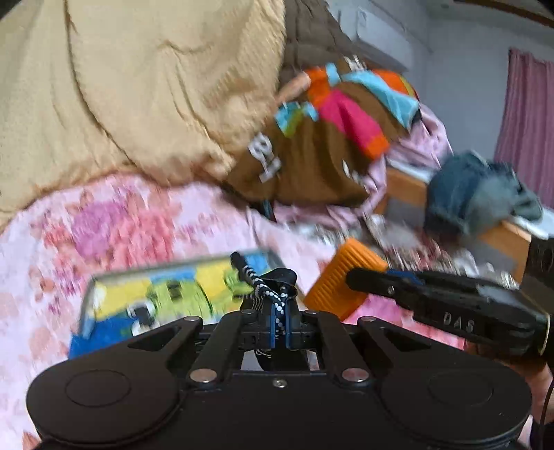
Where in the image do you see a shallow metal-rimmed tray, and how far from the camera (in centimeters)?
(173, 270), 44.8 centimeters

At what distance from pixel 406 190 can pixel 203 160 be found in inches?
18.01

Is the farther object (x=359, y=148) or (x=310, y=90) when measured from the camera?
(x=310, y=90)

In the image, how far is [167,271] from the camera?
0.44m

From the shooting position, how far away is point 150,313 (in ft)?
1.22

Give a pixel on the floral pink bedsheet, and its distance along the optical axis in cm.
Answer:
(114, 222), 46.1 cm

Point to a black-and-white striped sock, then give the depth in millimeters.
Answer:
[267, 287], 143 millimeters

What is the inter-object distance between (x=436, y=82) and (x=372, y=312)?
2.83 meters

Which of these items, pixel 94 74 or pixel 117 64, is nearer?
pixel 94 74

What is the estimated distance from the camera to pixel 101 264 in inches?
16.25

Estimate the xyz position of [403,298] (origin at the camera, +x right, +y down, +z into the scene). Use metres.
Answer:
(0.080, 0.039, 0.154)

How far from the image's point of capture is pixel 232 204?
60.8cm

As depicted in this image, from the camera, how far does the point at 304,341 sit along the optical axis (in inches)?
4.08

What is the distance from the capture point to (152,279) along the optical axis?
0.43 m

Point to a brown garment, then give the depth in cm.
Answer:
(305,163), 52.3 cm

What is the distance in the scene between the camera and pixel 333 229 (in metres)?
0.53

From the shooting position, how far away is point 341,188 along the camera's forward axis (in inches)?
19.53

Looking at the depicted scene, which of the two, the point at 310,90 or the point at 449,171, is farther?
the point at 310,90

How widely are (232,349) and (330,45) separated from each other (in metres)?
0.88

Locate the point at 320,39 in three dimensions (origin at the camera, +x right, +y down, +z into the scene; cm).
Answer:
(11.8, -59.5, 59.8)

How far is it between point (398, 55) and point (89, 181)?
1.98 meters
